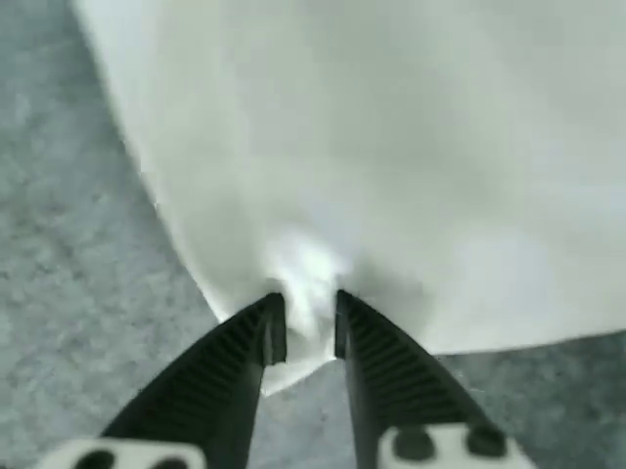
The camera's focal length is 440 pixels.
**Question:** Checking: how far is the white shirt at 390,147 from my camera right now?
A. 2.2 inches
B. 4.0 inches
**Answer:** B

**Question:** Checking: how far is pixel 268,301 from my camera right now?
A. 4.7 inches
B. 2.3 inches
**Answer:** A

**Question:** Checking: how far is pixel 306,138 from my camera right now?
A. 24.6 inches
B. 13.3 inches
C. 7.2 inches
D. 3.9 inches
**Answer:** D

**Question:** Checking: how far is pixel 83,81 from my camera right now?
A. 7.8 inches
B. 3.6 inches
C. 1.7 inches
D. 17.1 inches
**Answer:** B

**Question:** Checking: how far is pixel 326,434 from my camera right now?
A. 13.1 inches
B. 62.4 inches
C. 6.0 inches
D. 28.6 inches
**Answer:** C

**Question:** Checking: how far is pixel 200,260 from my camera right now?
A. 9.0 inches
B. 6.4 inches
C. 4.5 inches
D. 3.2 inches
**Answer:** C

